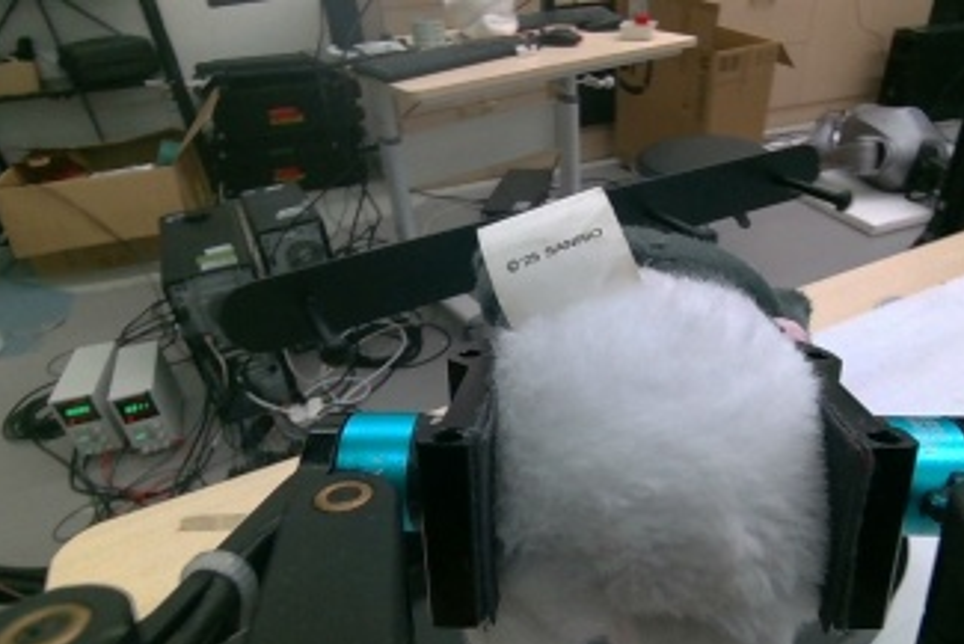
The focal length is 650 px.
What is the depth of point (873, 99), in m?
3.26
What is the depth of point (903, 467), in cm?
7.5
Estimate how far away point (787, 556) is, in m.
0.08
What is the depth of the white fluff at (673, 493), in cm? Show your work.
Actual size ≈ 4.1 cm
Endpoints: (497, 476), (825, 508)
Size in the image = √((825 − 497)² + (508 − 476)²) = 330 px
Distance = focal length × actual size / size in the image = 650 × 4.1 / 330 = 8.1 cm
